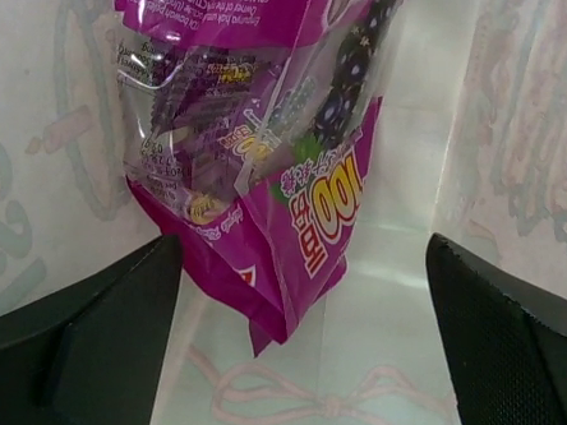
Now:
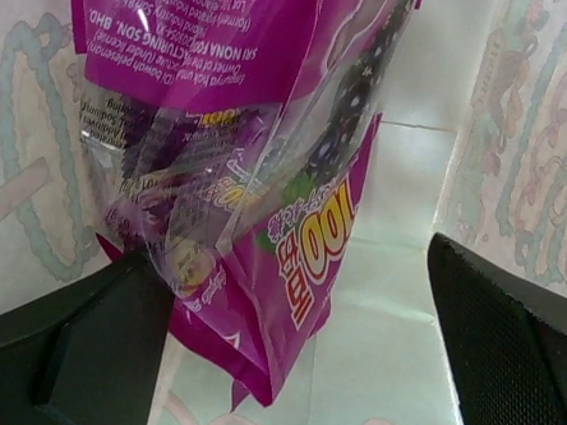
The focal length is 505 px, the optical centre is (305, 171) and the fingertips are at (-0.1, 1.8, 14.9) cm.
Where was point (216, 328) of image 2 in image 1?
[232, 262]
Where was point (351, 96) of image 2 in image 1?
[352, 63]
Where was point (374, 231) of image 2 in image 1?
[382, 213]
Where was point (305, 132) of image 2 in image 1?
[311, 89]
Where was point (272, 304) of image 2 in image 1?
[287, 244]
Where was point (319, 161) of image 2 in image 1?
[325, 123]
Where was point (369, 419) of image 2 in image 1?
[377, 366]
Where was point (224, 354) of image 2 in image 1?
[240, 297]
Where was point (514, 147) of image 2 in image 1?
[504, 115]
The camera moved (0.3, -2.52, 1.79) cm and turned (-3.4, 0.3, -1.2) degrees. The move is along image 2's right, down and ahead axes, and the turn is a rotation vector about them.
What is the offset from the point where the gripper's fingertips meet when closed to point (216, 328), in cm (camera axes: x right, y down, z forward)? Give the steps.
Same point in image 1: (232, 262)
Lens distortion: small
Corrected for the turn = (232, 262) rotated by (3.4, -0.3, 1.2) degrees = (228, 230)
Disparity in y = 230 − 328 = -98 px
Pixels from centre = 230 − 171 = 59 px
Depth = (focal length × move down − pixels from centre × move ahead) / disparity = (505 × (-2.52) − 59 × 1.79) / (-98) = (-1272.6 − 105.61) / (-98) = -1378.21 / (-98) = 14.1 cm
Right of the camera = (x − centre x) × depth / focal length = (216 − 305) × 14.1 / 505 = -2.5 cm
Down from the camera = (y − centre y) × depth / focal length = (328 − 171) × 14.1 / 505 = 4.4 cm
From the fingertips = (right, down, depth) − fingertips = (-2.5, 4.4, 14.1) − (-0.1, 1.8, 14.9) = (-2.4, 2.6, -0.8) cm
Between the fingers? maybe
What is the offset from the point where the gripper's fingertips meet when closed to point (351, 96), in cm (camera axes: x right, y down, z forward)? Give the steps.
Same point in image 1: (352, 63)
Lens distortion: small
Corrected for the turn = (352, 63) rotated by (3.4, -0.3, 1.2) degrees = (353, 32)
Disparity in y = 32 − 96 = -64 px
Pixels from centre = 32 − 171 = -139 px
Depth = (focal length × move down − pixels from centre × move ahead) / disparity = (505 × (-2.52) − (-139) × 1.79) / (-64) = (-1272.6 − (-248.81)) / (-64) = -1023.79 / (-64) = 16.0 cm
Right of the camera = (x − centre x) × depth / focal length = (351 − 305) × 16.0 / 505 = 1.5 cm
Down from the camera = (y − centre y) × depth / focal length = (96 − 171) × 16.0 / 505 = -2.4 cm
From the fingertips = (right, down, depth) − fingertips = (1.5, -2.4, 16.0) − (-0.1, 1.8, 14.9) = (1.6, -4.2, 1.1) cm
Between the fingers? no
